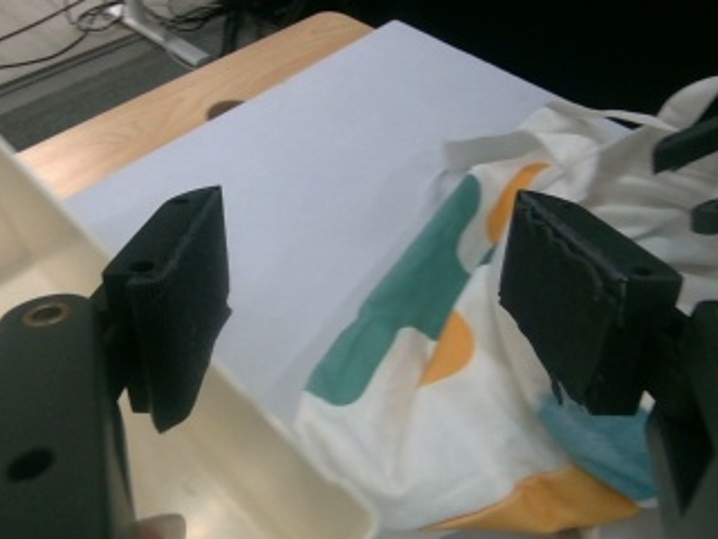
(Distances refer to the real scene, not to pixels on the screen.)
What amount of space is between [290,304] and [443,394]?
11.9cm

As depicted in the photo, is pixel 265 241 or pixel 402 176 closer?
pixel 265 241

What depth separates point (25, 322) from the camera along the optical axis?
0.229 ft

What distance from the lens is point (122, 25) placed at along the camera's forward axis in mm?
1710

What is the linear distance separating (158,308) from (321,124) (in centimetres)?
39.3

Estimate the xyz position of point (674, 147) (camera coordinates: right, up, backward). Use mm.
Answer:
(186, 72, -296)

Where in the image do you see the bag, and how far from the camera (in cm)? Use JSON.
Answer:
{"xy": [440, 346], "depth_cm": 26.2}

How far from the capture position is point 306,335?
12.05 inches

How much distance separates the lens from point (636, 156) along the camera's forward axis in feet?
1.16

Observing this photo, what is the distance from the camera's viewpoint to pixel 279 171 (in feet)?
1.30

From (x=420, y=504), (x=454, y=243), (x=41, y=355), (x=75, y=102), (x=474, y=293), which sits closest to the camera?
(x=41, y=355)

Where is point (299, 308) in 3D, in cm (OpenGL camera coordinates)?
(-3.9, -2.6, -31.8)

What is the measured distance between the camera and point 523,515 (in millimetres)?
224

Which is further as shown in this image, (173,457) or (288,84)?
(288,84)

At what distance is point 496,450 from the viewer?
234 mm

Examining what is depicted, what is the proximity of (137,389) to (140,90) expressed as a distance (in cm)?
165.9

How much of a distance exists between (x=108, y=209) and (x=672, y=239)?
0.40m

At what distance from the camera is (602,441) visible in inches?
8.63
